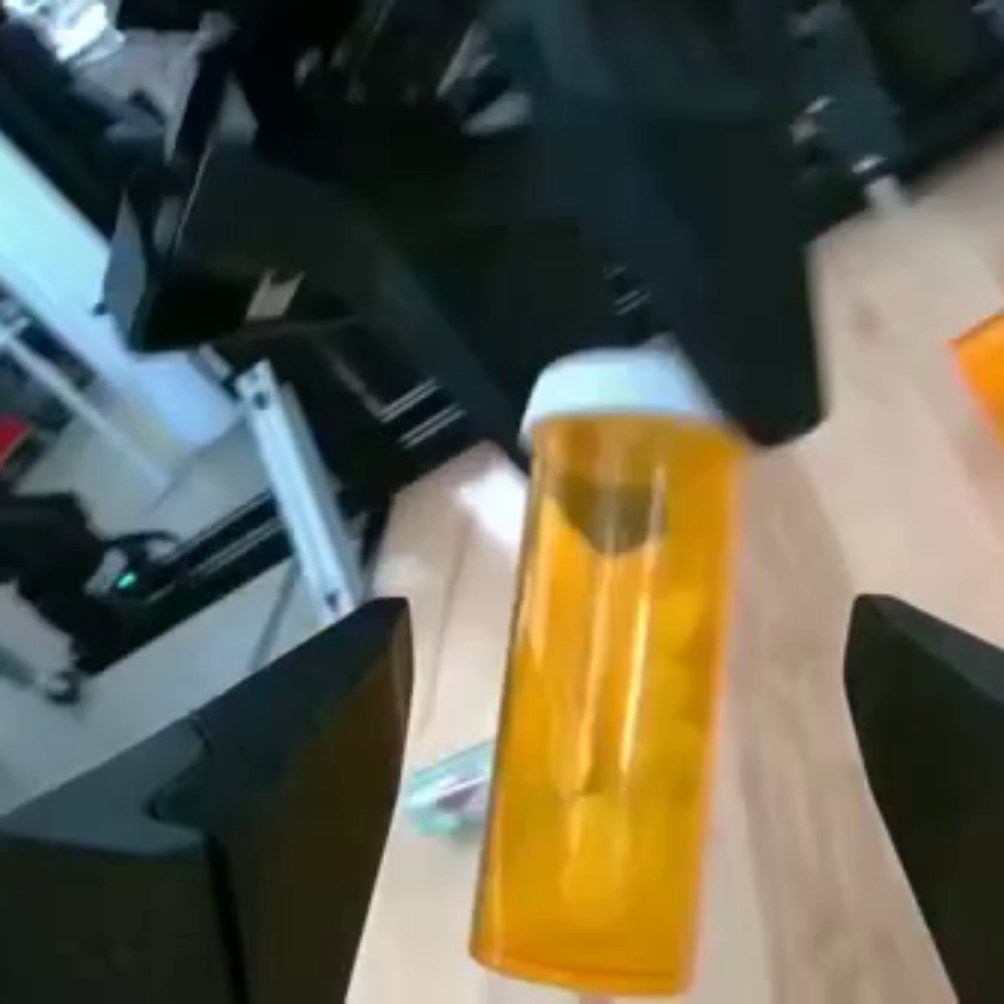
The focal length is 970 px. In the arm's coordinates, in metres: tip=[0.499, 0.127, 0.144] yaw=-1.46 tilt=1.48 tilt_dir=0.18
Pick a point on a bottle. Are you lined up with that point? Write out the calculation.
Bottle: pixel (607, 720)
Where the gripper would land if lowered vertically: (637, 638)
Gap right in the picture ≈ -0.002 m
Gap up in the picture ≈ -0.016 m
Picture right, in the arm's axes = (cos(yaw), sin(yaw)) = (cos(-1.46), sin(-1.46)) = (0.111, -0.994)
Picture up, in the arm's axes = (-sin(yaw), cos(yaw)) = (0.994, 0.111)
Move = gap right × picture right + gap up × picture up = -0.002 × (0.111, -0.994) + (-0.016) × (0.994, 0.111) = (-0.016, 0.000) m
Goal = tip + move = (0.499, 0.127) + (-0.016, 0.000) = (0.483, 0.127) m
Distance to move = √((-0.016)² + 0.000²) = 0.016 m
Lined up (within 0.02 m)? 0.016 < 0.02, so yes
